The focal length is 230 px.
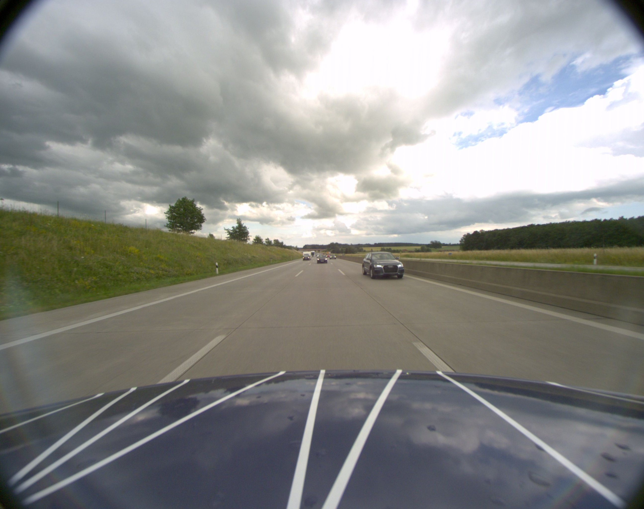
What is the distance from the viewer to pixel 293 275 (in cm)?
1760

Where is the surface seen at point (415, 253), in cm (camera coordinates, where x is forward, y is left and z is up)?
(7236, -2947, 128)

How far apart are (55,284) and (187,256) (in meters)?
15.2

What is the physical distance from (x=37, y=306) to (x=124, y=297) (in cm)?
302

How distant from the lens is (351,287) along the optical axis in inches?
428

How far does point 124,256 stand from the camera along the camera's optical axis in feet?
57.4

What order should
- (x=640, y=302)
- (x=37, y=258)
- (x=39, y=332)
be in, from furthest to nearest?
1. (x=37, y=258)
2. (x=39, y=332)
3. (x=640, y=302)

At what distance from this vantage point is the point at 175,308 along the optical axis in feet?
24.9

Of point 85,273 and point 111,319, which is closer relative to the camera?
point 111,319

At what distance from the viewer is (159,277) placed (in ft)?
55.1

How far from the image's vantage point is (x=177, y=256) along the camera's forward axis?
75.5 feet

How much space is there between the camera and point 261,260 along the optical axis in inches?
1800

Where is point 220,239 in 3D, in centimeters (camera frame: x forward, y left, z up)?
(4681, 2122, 362)

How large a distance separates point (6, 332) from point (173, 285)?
802cm

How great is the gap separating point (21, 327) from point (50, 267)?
8.95 meters

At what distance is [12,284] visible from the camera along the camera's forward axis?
369 inches

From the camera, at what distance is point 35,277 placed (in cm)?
1059

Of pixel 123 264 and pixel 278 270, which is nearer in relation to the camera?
pixel 123 264

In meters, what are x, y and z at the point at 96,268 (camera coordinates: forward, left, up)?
(13.91, 13.94, -0.68)

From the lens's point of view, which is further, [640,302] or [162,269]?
[162,269]

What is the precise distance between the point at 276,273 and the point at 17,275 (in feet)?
45.9

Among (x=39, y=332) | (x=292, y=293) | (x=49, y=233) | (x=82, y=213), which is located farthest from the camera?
(x=82, y=213)

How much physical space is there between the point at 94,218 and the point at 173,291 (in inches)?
706
